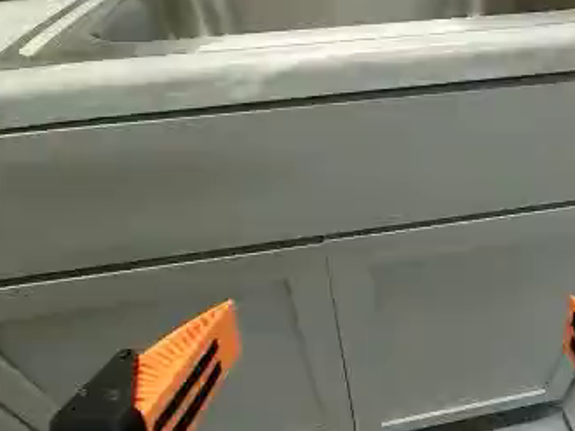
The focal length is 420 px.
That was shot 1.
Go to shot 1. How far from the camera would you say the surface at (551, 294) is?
61.2 cm
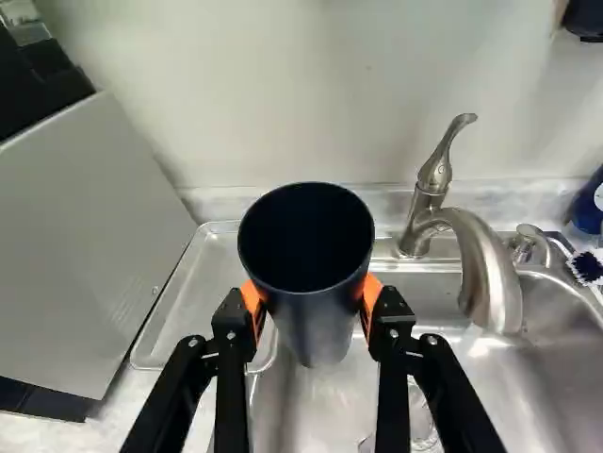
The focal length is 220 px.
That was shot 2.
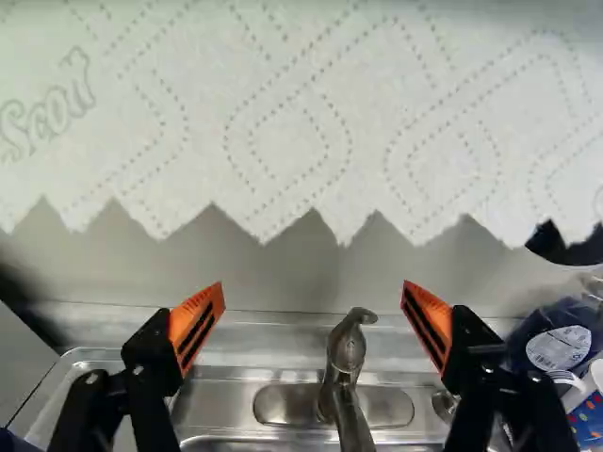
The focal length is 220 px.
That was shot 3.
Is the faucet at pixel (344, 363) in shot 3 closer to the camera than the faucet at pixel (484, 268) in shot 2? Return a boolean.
false
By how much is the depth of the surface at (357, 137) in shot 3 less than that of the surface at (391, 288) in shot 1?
52.8 cm
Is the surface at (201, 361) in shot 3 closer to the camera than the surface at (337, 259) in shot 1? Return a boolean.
true
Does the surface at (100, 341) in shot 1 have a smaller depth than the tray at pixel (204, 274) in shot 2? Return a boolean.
false
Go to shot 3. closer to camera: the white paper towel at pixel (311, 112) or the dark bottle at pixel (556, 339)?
the white paper towel
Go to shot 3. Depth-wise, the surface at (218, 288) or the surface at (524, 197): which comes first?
the surface at (524, 197)
